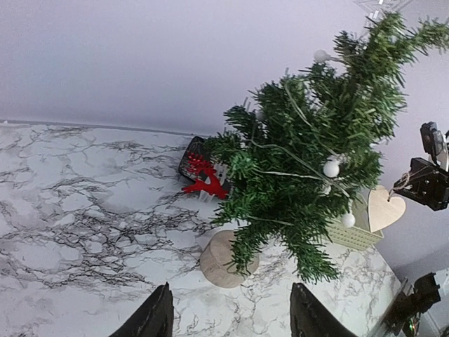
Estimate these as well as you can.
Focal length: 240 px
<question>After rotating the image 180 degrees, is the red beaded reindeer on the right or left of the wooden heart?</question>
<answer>right</answer>
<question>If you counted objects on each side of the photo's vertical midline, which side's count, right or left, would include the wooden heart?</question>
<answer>right</answer>
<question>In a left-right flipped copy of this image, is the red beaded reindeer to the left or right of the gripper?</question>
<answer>right</answer>
